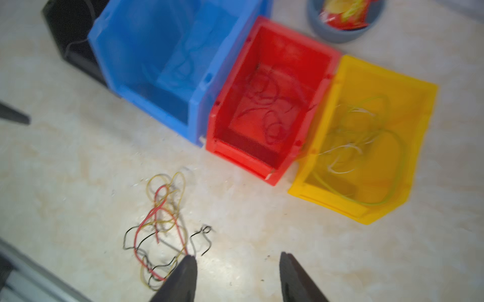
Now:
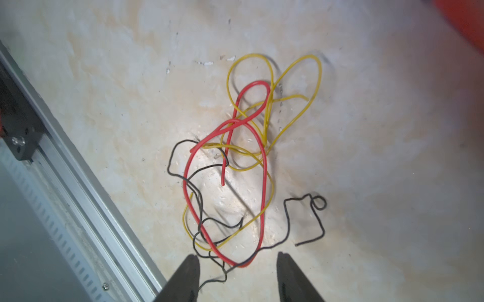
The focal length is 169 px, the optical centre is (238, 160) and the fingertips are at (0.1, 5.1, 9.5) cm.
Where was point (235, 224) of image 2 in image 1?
[170, 262]
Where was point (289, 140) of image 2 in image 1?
[185, 206]
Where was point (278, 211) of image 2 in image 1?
[190, 243]
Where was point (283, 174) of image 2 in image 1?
[188, 223]
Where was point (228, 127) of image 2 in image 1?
[153, 212]
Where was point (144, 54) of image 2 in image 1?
[96, 190]
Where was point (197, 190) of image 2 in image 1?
[145, 253]
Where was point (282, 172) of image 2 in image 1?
[187, 223]
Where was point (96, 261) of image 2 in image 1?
out of view
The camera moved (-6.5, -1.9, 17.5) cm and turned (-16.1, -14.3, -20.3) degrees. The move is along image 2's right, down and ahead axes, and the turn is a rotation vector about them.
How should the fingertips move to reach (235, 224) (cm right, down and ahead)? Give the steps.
Match in image 1: (170, 262)
Lens distortion: small, but non-square pixels can throw off triangulation
Depth by eye ≈ 16.8 cm
Right of the camera ≈ -0.3 cm
Down from the camera ≈ 5.9 cm
Offset = (right, down, depth) − fingertips = (-0.3, 5.9, 16.8) − (0.1, 5.1, 9.5) = (-0.4, 0.8, 7.3) cm
Would the fingertips close on that exact spot? no
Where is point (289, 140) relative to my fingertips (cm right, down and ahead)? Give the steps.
Match in image 1: (185, 206)
Lens distortion: small
With the camera's turn undone = (185, 206) rotated by (16.1, 14.3, 20.3) degrees = (225, 145)
Disparity in x = 225 − 289 = -64 px
Pixels from centre = 225 − 238 = -13 px
Depth = (focal length × move right − pixels from centre × move ahead) ÷ disparity = (169 × (-6.5) − (-13) × 17.5) ÷ (-64) = (-1098.5 − (-227.5)) ÷ (-64) = -871 ÷ (-64) = 13.6 cm
Right of the camera ≈ 4.0 cm
Down from the camera ≈ -1.5 cm
Offset = (right, down, depth) − fingertips = (4.0, -1.5, 13.6) − (0.1, 5.1, 9.5) = (3.9, -6.6, 4.1) cm
Would the fingertips close on that exact spot? no
